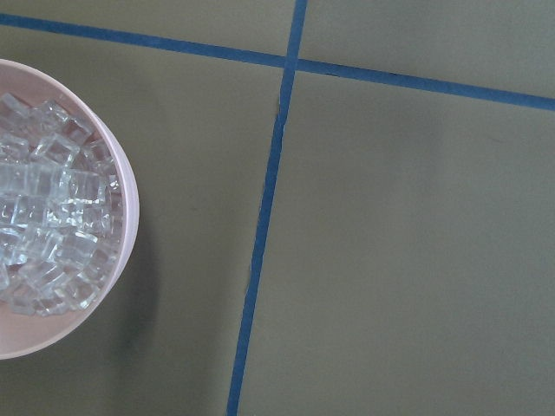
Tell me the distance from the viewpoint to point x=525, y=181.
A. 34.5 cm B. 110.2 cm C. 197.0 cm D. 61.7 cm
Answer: A
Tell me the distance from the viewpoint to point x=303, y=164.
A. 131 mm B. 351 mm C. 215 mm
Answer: B
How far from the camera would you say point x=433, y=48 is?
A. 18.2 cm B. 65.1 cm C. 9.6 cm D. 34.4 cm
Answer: D
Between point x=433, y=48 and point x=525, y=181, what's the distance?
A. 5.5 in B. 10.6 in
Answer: A
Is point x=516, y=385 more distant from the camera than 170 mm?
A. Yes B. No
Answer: A
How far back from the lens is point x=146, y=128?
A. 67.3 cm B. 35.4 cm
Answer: B
